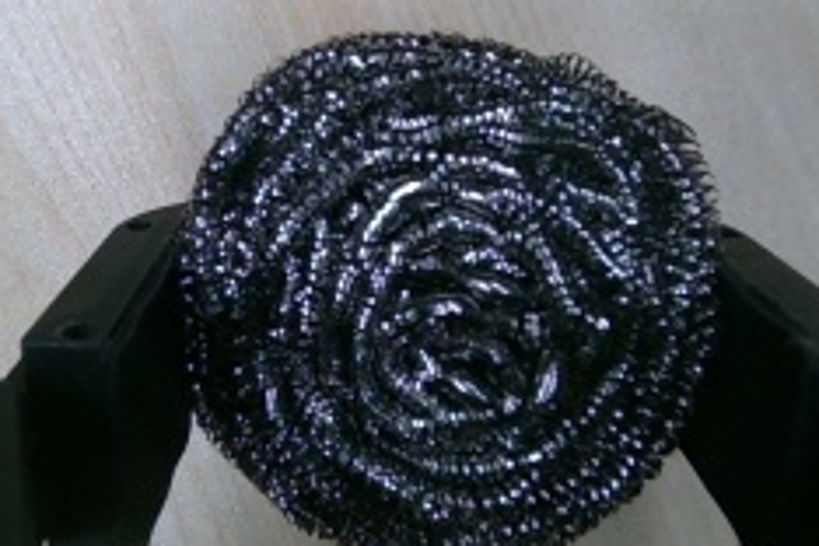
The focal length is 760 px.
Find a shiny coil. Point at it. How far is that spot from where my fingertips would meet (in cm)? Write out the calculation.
Where the fingertips would meet: pixel (405, 243), depth ~ 11.2 cm
Shiny coil: pixel (453, 232), depth ~ 6.7 cm
Ahead = object depth - fingertip depth = 6.7 - 11.2 = -4.5 cm
Right of the fingertips ~ 0.1 cm
Down from the fingertips ~ -0.4 cm
Distance = sqrt(ahead**2 + right**2 + down**2) = sqrt((-4.5)**2 + 0.1**2 + (-0.4)**2) = 4.5 cm
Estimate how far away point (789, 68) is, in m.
0.12
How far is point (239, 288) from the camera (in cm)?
7.1
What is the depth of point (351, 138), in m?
0.07
